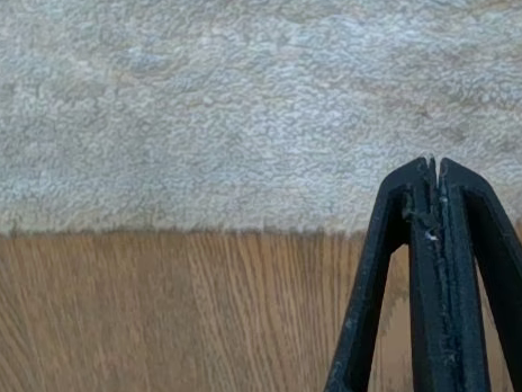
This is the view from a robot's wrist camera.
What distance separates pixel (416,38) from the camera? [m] It's about 0.412 m away.
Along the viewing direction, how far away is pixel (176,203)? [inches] Maybe 19.0 in.
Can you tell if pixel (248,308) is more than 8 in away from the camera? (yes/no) Yes
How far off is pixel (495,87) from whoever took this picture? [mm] I'd estimate 413 mm.
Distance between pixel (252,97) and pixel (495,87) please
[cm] Roughly 14.6 cm in a straight line.
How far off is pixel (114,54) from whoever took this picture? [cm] It's roughly 45.6 cm from the lens.
